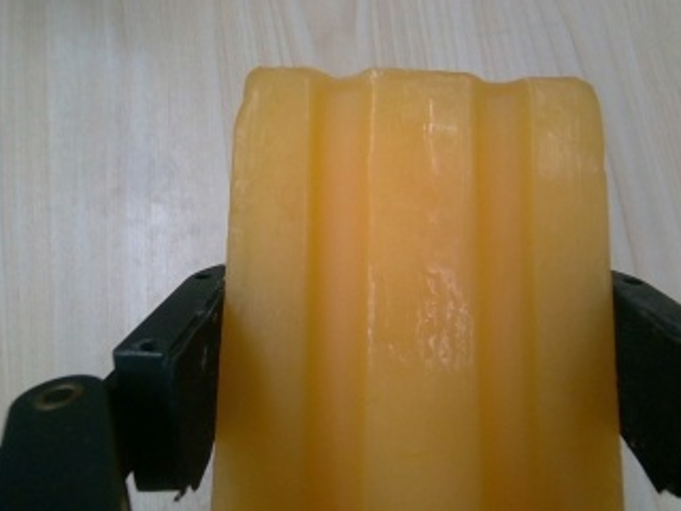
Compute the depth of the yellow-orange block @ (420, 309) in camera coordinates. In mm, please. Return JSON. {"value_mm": 77}
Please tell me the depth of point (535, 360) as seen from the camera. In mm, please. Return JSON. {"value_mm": 76}
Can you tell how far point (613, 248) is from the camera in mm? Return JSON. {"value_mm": 212}
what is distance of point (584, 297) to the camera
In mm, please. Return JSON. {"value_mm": 78}
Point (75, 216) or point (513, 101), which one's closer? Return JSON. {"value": "point (513, 101)"}
